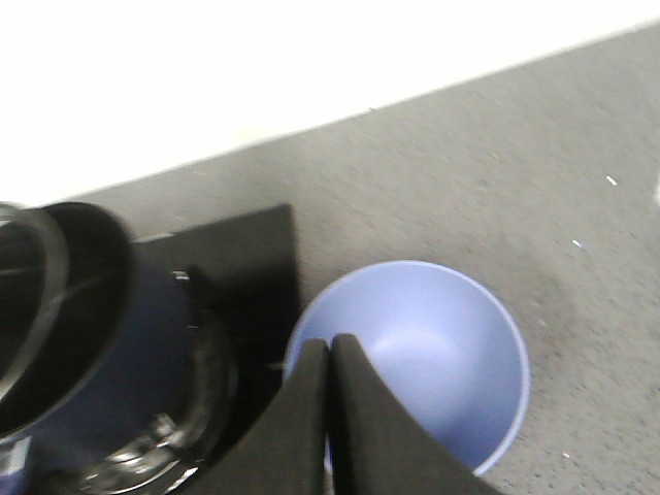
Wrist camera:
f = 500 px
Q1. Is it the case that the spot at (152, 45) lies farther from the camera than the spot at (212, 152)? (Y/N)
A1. N

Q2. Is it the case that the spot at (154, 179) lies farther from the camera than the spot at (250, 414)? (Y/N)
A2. Y

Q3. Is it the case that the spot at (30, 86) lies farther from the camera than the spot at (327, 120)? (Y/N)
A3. N

